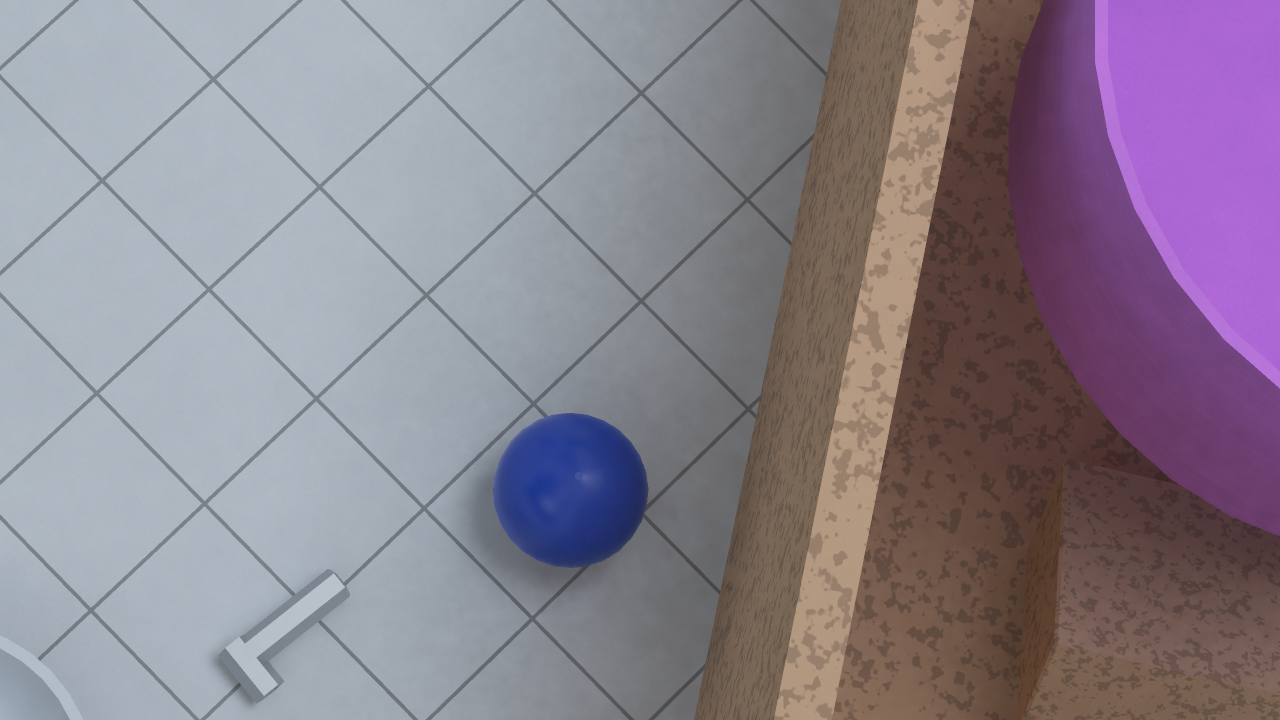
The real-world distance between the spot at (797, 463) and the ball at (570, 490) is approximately 9.0 cm.
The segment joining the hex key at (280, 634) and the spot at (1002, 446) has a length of 19.8 cm.
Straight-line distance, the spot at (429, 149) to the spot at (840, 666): 24.8 cm.
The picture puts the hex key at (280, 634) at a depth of 115.0 cm.
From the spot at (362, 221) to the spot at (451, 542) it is 8.9 cm.
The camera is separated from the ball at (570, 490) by 113.5 cm.
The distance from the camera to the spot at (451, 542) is 116.8 cm.
